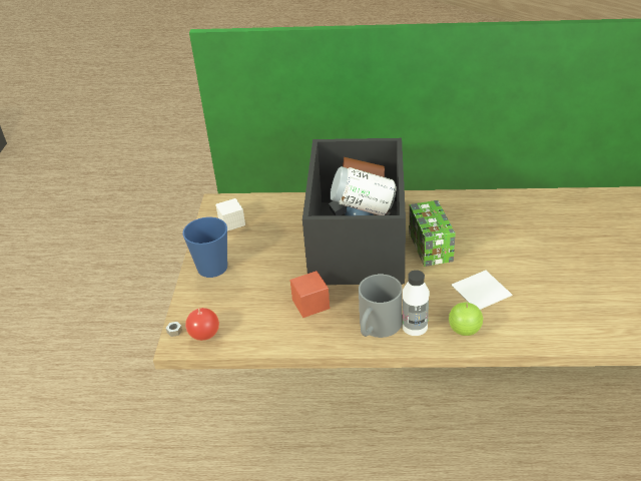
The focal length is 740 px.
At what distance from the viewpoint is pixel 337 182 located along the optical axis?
1503mm

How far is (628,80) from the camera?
174.6cm

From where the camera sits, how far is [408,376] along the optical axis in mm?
2203

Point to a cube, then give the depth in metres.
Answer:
[231,213], 1.672 metres

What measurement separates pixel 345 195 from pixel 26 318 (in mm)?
1495

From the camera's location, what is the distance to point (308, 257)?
1.49 metres

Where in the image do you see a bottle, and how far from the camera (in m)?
[415,304], 1.350 m

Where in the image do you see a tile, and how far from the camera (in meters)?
[481, 290], 1.484 meters

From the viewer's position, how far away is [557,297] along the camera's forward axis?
145.8cm

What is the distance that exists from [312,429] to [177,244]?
1010 mm

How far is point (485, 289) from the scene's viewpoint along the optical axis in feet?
4.88

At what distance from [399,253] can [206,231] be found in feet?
1.37

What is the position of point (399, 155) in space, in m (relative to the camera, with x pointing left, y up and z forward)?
(-0.170, 0.183, 1.587)

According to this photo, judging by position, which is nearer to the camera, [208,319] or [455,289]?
[208,319]

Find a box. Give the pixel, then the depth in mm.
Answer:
(431, 232), 1517 mm

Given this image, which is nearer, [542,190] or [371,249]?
[371,249]

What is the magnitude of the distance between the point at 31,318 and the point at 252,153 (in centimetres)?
108.9

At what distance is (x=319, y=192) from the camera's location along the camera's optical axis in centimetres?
171.0

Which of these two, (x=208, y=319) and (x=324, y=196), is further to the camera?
(x=324, y=196)

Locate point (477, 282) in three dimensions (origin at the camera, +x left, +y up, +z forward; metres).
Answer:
(-0.322, -0.086, 1.504)

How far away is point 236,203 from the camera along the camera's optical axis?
1.69 metres
